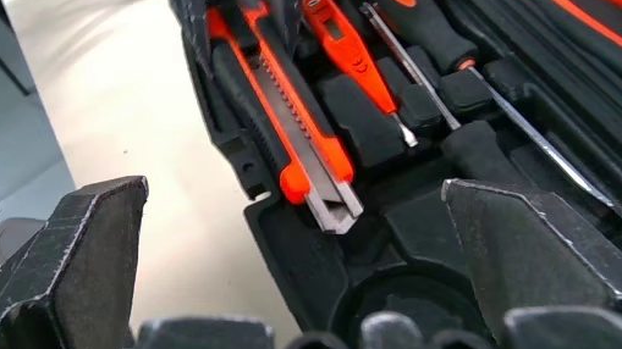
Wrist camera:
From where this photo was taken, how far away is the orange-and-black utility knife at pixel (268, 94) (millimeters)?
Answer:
The depth is 213 millimeters.
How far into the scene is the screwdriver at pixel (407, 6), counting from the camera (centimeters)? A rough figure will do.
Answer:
The screwdriver at pixel (407, 6) sits about 23 centimeters away.
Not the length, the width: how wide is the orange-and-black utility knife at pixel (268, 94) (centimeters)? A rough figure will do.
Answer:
3 centimeters or so.
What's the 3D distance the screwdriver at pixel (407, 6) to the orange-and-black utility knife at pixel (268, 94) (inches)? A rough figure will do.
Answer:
Just about 3 inches.
